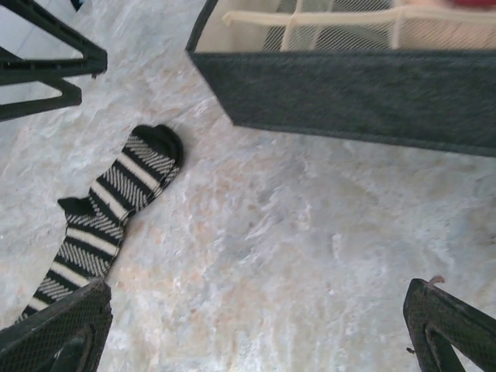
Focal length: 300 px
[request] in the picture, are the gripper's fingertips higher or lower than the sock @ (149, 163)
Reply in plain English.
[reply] In the picture, the gripper's fingertips appear lower than the sock @ (149, 163).
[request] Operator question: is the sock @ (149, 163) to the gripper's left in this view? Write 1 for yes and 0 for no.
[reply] 1
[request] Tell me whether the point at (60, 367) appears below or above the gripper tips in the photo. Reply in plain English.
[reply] The point at (60, 367) appears below the gripper tips in the photo.
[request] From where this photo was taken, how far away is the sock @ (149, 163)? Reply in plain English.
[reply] The sock @ (149, 163) has a depth from the camera of 13.8 inches.
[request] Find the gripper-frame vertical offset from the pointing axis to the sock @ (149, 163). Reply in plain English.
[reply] The TCP, moving up or down in the gripper's frame to center on the sock @ (149, 163), needs to go 2.2 inches down.
